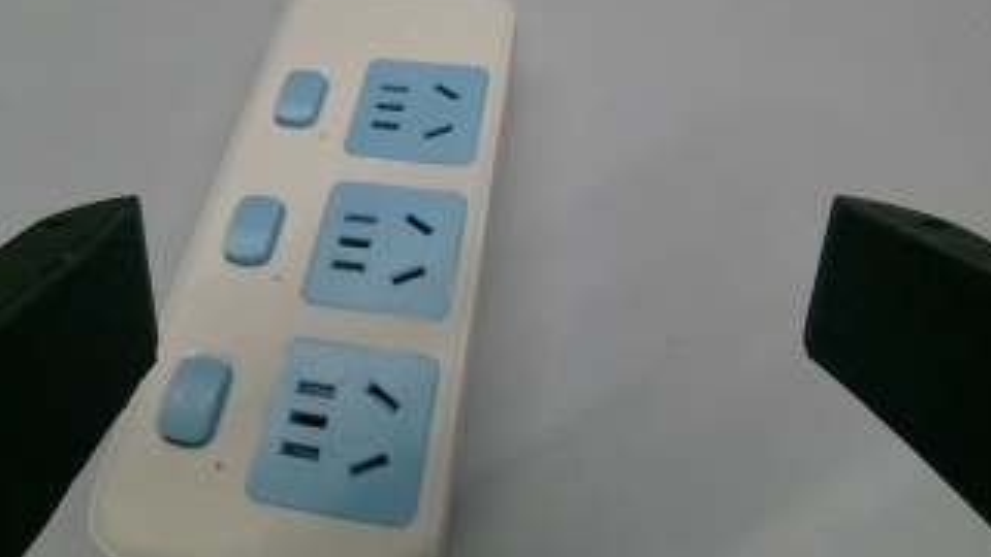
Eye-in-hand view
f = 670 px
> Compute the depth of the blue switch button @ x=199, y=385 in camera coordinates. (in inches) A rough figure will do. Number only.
6
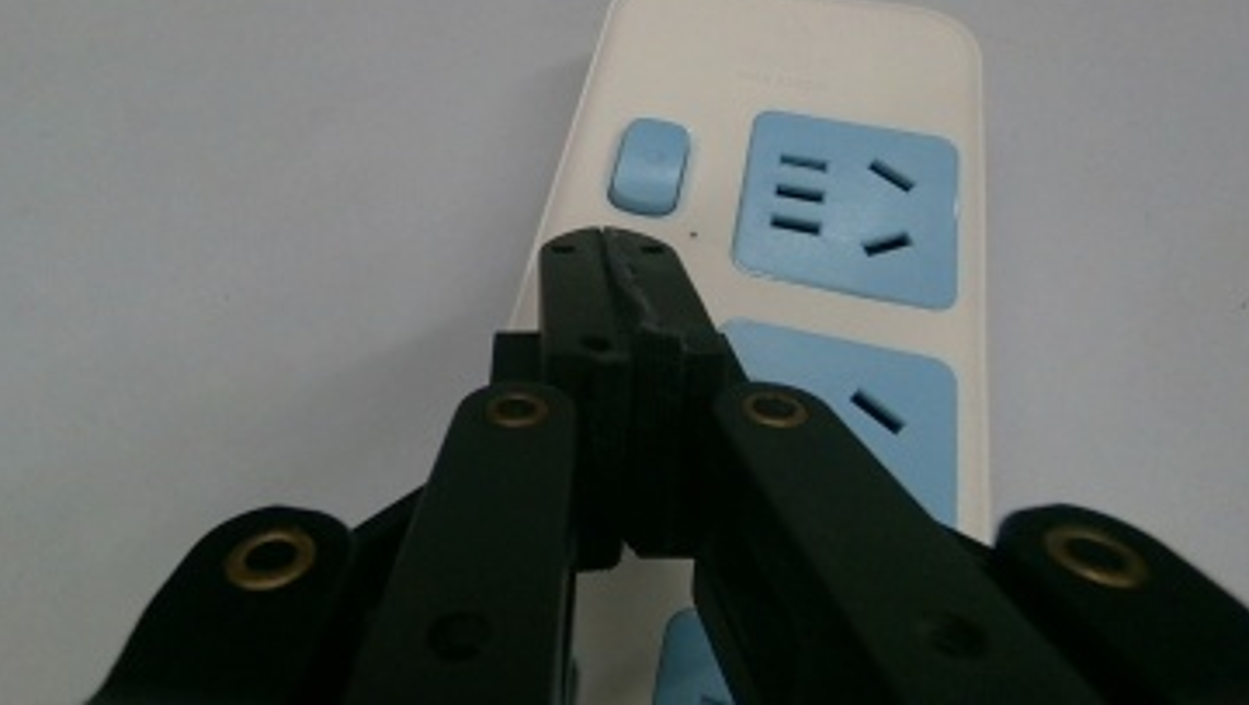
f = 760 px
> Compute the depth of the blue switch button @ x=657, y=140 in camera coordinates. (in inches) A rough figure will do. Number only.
5
